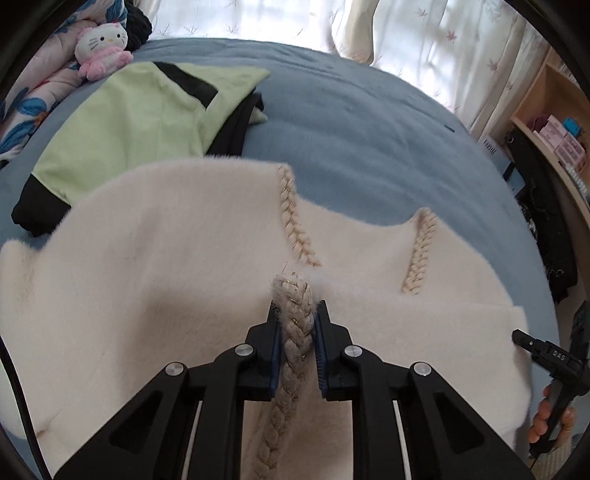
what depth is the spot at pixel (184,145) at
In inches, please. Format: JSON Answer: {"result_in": 6.4}
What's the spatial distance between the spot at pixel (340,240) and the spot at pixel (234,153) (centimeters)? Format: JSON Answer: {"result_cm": 12.3}
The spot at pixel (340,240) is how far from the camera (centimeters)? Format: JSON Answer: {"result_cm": 19.0}
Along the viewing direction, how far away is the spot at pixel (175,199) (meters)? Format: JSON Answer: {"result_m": 0.138}
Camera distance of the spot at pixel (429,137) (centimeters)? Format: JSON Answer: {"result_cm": 39.6}
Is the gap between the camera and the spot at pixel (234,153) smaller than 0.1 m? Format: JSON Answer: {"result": false}
